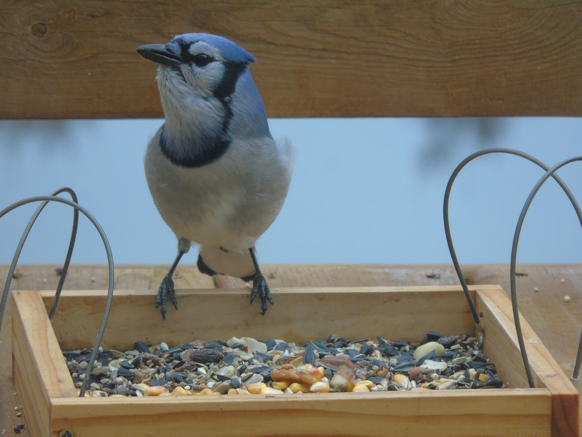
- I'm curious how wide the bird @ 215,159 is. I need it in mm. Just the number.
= 83
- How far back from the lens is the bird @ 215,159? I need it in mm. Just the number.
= 545
